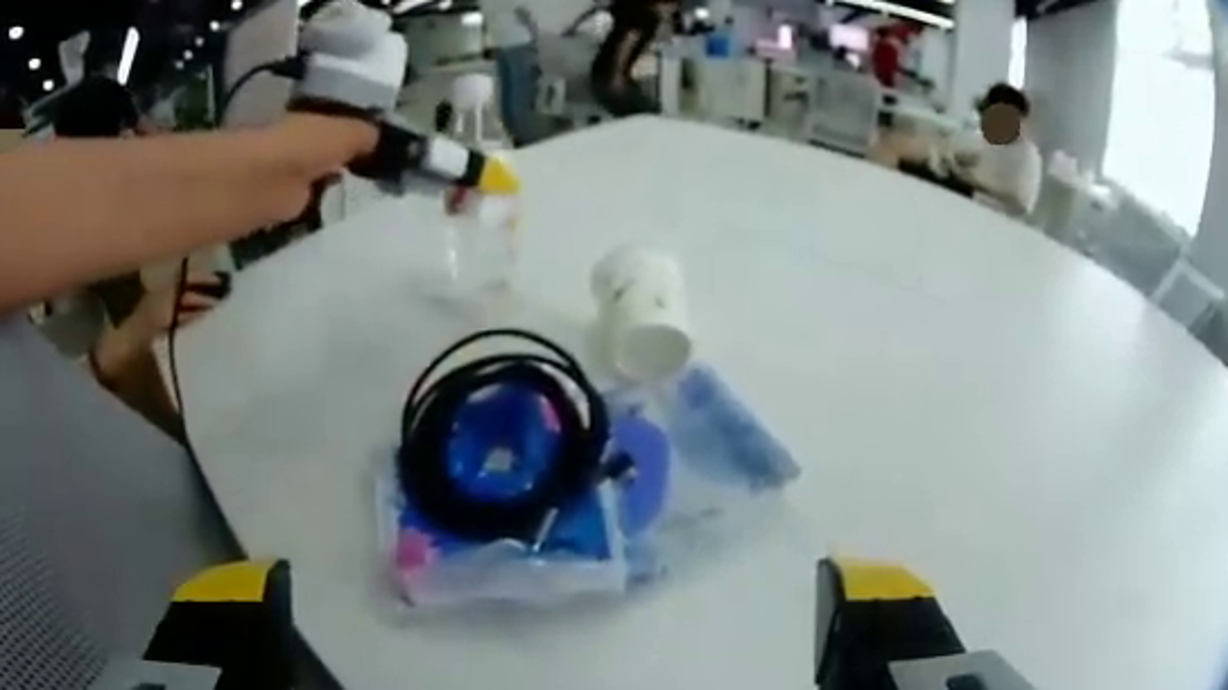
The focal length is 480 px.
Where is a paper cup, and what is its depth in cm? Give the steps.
Position in the image: (645, 338)
Edges: (599, 319), (687, 308)
Size in pixels = √((687 - 599)² + (319 - 308)²) = 89 px
True size ≈ 5.9 cm
Depth = focal length × true size / size in pixels = 480 × 5.9 / 89 = 31.8 cm
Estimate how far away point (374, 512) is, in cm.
24.8
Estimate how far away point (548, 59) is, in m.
3.15
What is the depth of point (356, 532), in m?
0.24
